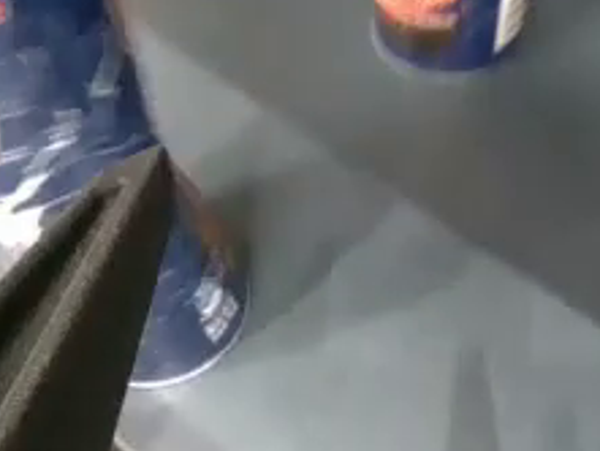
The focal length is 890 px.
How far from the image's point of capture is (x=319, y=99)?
1.362 ft

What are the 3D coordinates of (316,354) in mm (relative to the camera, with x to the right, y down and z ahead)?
(7, 50, 350)

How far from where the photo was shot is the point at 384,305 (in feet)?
1.172

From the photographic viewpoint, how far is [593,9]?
0.419 metres

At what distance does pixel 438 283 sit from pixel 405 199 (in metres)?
0.043

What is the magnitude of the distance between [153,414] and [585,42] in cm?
25.7

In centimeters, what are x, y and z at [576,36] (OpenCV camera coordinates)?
(13.4, -9.2, 41.7)

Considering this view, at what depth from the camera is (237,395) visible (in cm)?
34.5

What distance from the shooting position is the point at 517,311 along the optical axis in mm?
349

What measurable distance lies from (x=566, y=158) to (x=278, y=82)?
13.8 cm

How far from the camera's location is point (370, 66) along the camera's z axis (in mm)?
422

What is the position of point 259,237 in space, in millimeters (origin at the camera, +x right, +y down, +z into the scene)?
(-16, 5, 380)

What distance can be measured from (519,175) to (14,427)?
323mm

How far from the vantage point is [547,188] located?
0.377 m

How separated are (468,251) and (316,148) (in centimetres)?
8.4

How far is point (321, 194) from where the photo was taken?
1.275 feet

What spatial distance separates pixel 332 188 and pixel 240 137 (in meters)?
0.050

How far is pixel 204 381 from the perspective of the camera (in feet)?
1.145
